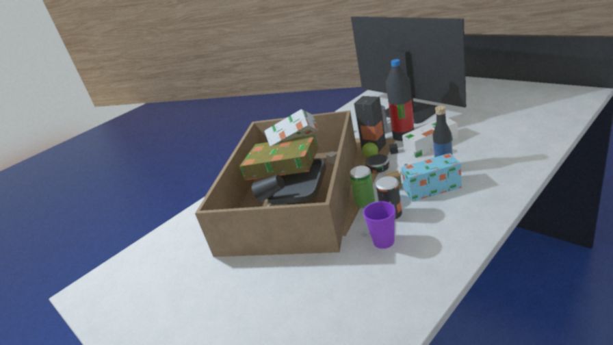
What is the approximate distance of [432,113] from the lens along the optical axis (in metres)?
1.858

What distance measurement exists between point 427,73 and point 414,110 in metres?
0.195

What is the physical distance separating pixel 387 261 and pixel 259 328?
0.380 metres

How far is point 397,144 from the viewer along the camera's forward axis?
1.715 m

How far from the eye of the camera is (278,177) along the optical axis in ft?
4.592

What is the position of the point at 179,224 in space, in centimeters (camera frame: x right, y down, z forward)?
(-45.0, 18.5, 155.8)

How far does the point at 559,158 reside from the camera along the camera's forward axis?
1418 millimetres

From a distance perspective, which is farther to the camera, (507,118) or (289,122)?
(507,118)

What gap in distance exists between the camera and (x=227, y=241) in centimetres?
131.5

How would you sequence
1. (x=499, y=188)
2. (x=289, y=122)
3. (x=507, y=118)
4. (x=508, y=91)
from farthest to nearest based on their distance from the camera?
1. (x=508, y=91)
2. (x=507, y=118)
3. (x=289, y=122)
4. (x=499, y=188)

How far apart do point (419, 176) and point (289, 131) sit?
0.481 meters

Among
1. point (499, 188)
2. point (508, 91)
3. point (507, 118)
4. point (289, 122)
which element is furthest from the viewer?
point (508, 91)

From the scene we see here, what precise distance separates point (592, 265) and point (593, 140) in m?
0.609

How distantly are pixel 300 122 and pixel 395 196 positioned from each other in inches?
17.54

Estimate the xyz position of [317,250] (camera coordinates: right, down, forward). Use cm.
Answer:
(3.1, 22.4, 126.8)

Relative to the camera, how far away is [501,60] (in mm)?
1979

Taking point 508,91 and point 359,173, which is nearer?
point 359,173

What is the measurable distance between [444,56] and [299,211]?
2.936ft

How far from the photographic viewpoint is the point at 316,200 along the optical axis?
1497 mm

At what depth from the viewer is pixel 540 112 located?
66.67 inches

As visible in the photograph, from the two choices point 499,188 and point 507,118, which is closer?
point 499,188

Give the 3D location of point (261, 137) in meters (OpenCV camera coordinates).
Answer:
(-0.185, -0.141, 1.791)

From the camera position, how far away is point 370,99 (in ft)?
5.341
